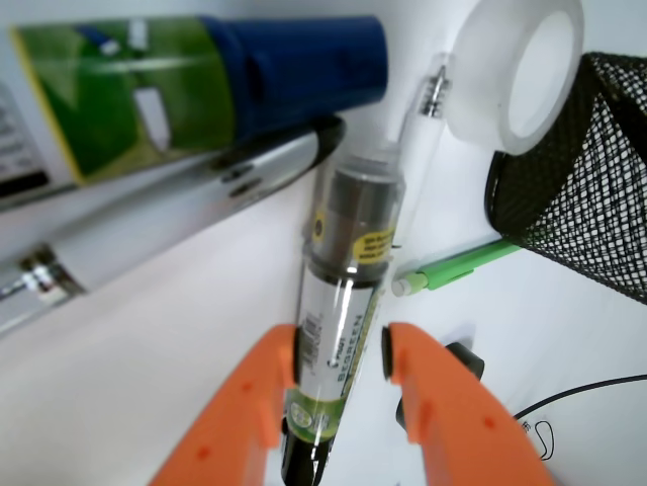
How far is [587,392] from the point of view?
0.701m

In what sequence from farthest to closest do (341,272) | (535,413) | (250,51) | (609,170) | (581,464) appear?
(581,464), (535,413), (609,170), (341,272), (250,51)

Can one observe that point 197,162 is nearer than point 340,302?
Yes

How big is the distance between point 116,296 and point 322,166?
0.054 m

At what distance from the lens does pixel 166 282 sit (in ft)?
0.249

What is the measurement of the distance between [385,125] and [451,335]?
0.482 feet

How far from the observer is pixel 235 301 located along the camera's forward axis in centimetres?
9.0

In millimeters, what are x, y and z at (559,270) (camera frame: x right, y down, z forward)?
(187, 18, 288)

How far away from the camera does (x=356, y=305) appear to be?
0.088m

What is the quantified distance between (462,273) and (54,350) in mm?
149

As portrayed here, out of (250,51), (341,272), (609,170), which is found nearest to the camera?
(250,51)

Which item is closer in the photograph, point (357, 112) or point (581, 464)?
point (357, 112)

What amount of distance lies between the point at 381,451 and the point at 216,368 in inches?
6.30

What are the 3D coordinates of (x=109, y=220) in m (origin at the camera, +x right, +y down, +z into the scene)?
(-0.036, -0.005, 0.056)

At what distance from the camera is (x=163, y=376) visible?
87 mm

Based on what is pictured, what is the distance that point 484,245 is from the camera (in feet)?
0.560

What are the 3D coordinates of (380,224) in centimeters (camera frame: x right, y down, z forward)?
(1.1, -0.6, 8.0)

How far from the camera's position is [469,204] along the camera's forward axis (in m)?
0.144

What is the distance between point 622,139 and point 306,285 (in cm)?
11.6

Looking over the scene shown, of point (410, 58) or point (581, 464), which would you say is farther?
point (581, 464)

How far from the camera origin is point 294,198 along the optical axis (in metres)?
0.087

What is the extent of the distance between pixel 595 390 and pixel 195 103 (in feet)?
2.909

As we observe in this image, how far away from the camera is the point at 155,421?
91 millimetres
